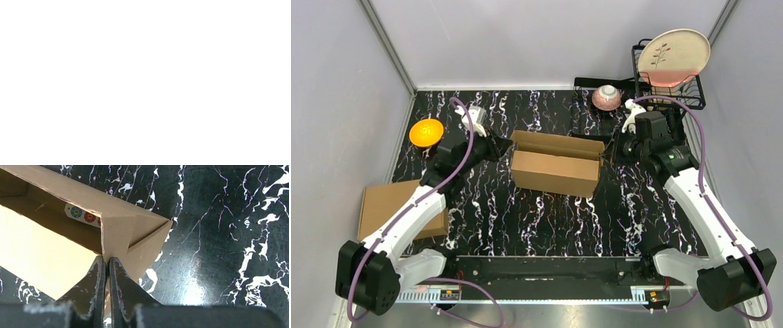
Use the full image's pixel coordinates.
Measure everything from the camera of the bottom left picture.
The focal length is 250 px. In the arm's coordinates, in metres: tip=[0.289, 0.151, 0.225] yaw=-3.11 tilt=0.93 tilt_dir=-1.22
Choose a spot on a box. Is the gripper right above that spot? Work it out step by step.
Box: pixel (2, 233)
Going straight down, the gripper lands at: (168, 241)
Error right in the picture ≈ -0.110 m
Error up in the picture ≈ 0.016 m
Picture right, in the arm's axes = (cos(yaw), sin(yaw)) = (cos(-3.11), sin(-3.11)) = (-1.000, -0.032)
Picture up, in the arm's axes = (-sin(yaw), cos(yaw)) = (0.032, -1.000)
Move = error right * picture right + error up * picture up = -0.110 * (-1.000, -0.032) + 0.016 * (0.032, -1.000) = (0.111, -0.012) m
Goal = tip + move = (0.289, 0.151) + (0.111, -0.012) = (0.400, 0.139) m
Length of the move = sqrt(0.111^2 + (-0.012)^2) = 0.112 m
Lined up (within 0.02 m)? 0.112 >= 0.02, so no
